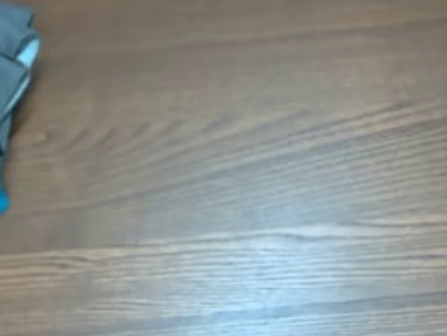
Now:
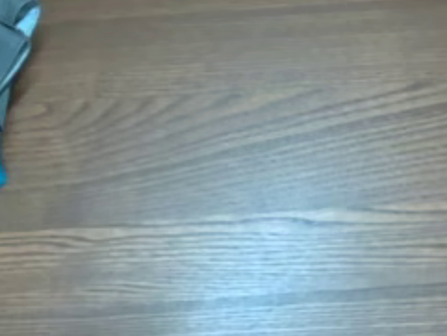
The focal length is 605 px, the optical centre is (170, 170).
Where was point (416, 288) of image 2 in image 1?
[407, 298]
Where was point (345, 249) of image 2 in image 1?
[337, 263]
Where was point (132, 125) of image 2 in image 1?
[128, 149]
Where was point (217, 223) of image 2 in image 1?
[212, 241]
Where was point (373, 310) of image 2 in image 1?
[366, 321]
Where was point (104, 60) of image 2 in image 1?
[101, 89]
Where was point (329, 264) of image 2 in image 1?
[321, 277]
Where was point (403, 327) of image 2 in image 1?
out of view
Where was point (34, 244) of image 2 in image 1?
[36, 265]
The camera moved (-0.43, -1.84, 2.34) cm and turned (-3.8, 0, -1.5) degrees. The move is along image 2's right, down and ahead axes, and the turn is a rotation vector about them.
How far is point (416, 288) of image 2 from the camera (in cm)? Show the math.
Same point in image 1: (407, 298)
Lens distortion: small
Without the rotation = (407, 298) rotated by (3.8, 0, 1.5) degrees = (401, 263)
Disparity in y = 263 - 288 = -25 px
Pixels from centre = 263 - 170 = 93 px
Depth = (focal length · move down - pixels from centre · move ahead) / disparity = (605 · (-1.84) - 93 · 2.34) / (-25) = (-1113.2 - 217.62) / (-25) = -1330.82 / (-25) = 53.2 cm
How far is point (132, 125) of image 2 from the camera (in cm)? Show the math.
Same point in image 1: (128, 149)
Lens distortion: small
Without the rotation = (128, 149) rotated by (3.8, 0, 1.5) degrees = (129, 108)
Disparity in y = 108 - 125 = -17 px
Pixels from centre = 108 - 170 = -62 px
Depth = (focal length · move down - pixels from centre · move ahead) / disparity = (605 · (-1.84) - (-62) · 2.34) / (-17) = (-1113.2 - (-145.08)) / (-17) = -968.12 / (-17) = 56.9 cm
